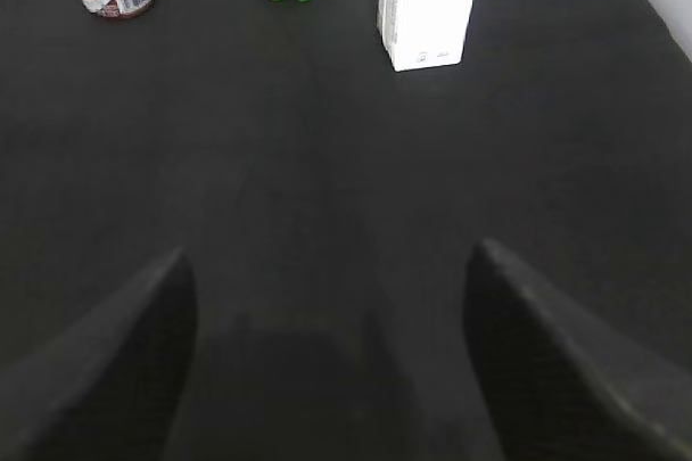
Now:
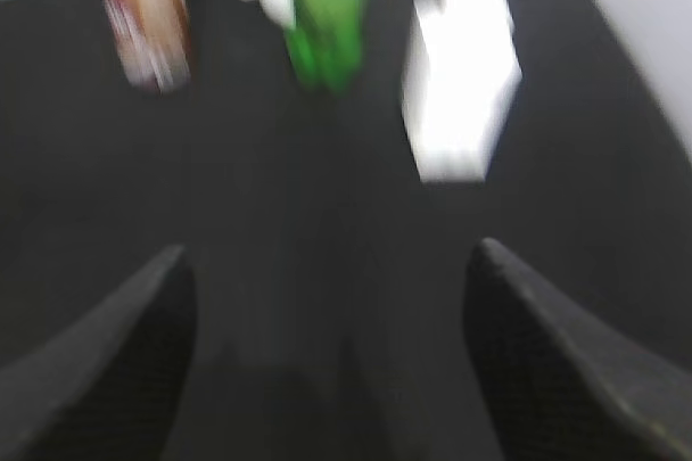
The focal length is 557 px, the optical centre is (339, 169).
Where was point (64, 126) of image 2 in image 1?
[27, 62]
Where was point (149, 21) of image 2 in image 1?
out of view
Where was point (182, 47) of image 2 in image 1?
out of view
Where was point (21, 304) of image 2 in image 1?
[1, 234]
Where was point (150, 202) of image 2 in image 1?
[124, 127]
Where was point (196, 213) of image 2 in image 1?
[171, 134]
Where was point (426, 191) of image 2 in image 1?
[406, 95]
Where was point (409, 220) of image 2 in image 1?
[388, 123]
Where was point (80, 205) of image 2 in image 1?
[52, 136]
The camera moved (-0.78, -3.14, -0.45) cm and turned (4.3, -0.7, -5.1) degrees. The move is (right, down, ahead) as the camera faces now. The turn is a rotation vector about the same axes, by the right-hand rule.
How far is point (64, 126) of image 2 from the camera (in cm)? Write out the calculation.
Same point in image 1: (27, 62)
Lens distortion: small
Without the rotation = (27, 62) rotated by (-4.3, 0.7, 5.1) degrees = (49, 79)
Shift in y = 79 - 126 = -47 px
Pixels from centre = 79 - 169 = -90 px
Depth = (focal length * move down - pixels from centre * move ahead) / shift = (557 * (-3.14) - (-90) * (-0.45)) / (-47) = (-1748.98 - 40.5) / (-47) = -1789.48 / (-47) = 38.1 cm
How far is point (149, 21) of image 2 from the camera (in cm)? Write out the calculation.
Same point in image 1: out of view, so can't triangulate
Estimated depth ≈ 37.5 cm
